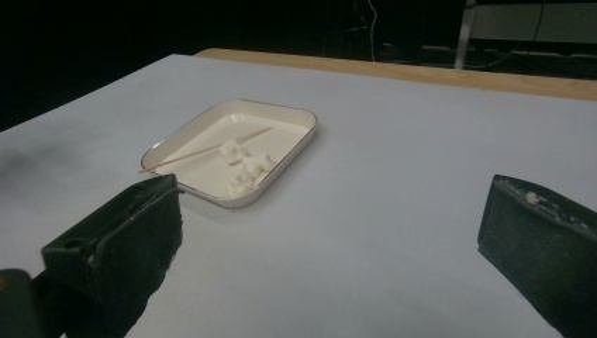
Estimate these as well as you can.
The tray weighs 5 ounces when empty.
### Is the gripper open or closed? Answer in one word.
Open

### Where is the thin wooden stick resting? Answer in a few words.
On the shallow tray

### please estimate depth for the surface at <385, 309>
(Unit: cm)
18.4

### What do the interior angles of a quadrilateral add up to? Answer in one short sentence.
They add up to 360 degrees.

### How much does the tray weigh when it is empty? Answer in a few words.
5 ounces

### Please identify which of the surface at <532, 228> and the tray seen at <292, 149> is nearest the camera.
surface at <532, 228>

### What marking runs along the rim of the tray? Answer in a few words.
A thin dark line

